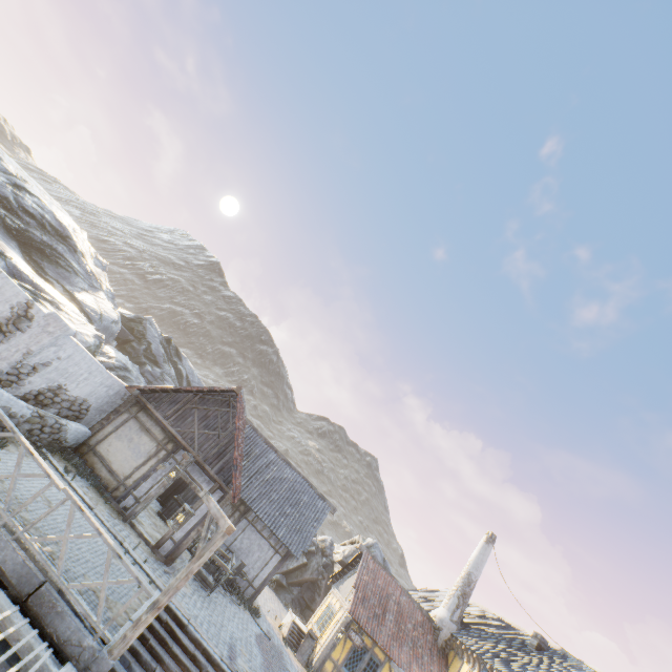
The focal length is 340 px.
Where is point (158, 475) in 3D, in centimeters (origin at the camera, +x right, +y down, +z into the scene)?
(-687, 537, 1296)

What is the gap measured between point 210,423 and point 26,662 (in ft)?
28.3

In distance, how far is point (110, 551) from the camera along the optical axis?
7082 mm

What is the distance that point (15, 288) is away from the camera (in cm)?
984

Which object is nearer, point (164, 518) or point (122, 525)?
point (122, 525)

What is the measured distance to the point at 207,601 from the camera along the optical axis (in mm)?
12594

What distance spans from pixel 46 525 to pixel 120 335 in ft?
79.6

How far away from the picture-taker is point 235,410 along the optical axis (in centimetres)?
1421

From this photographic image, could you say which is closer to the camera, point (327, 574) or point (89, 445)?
point (89, 445)

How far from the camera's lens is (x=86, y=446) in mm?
12805

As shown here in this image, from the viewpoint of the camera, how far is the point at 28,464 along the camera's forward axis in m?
9.67

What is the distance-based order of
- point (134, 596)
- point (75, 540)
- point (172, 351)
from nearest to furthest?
1. point (134, 596)
2. point (75, 540)
3. point (172, 351)

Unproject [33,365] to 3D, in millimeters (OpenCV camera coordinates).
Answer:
(-8847, 874, 9812)

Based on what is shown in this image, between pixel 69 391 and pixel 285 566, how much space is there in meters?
21.1

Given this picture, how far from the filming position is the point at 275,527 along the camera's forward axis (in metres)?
17.1

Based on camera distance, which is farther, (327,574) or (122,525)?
(327,574)

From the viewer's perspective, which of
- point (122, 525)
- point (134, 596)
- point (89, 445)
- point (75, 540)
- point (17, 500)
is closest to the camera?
point (134, 596)

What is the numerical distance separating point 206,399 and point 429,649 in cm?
1844

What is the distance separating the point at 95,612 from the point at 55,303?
13.6 meters

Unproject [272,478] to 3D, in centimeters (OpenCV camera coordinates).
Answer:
(-361, 809, 1909)

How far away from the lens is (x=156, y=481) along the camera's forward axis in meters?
12.9

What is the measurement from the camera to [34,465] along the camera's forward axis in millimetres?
9867

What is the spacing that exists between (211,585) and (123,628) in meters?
6.49
